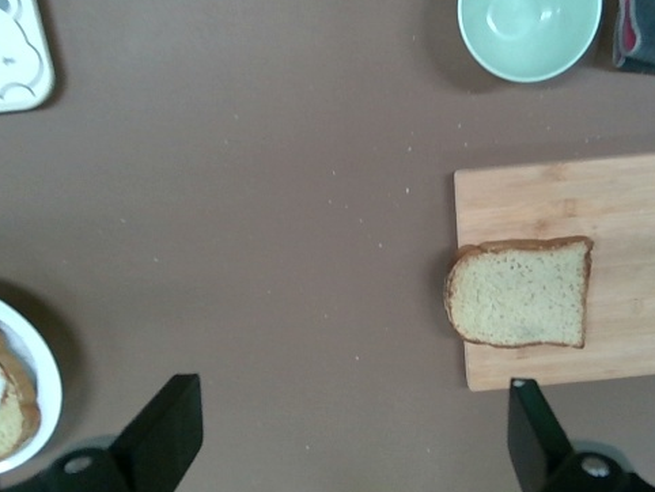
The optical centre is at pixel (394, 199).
In centimetres, what is the displacement from the camera's optical center to the speckled light-brown bread slice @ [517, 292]? Use the axes x right, y down, z forward. Answer: [12.0, 9.2, 51.8]
